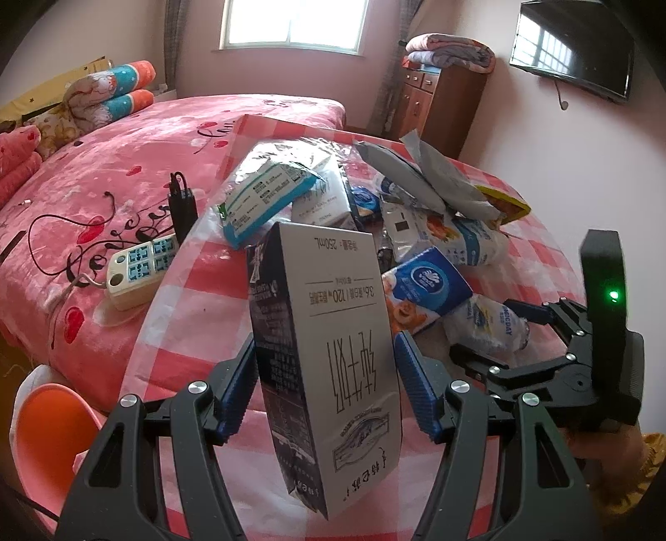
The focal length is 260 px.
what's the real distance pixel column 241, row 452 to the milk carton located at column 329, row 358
9.8 centimetres
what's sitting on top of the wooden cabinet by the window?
A folded blanket or quilt is on top of the cabinet.
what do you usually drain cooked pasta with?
A colander
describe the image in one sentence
A gripper holds a white carton with printed text in a bedroom, in front of a red and white checked table covered with packets, with a pink bed behind.
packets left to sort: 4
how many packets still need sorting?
There are 4 packets left to sort.
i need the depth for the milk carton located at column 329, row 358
8.5 centimetres
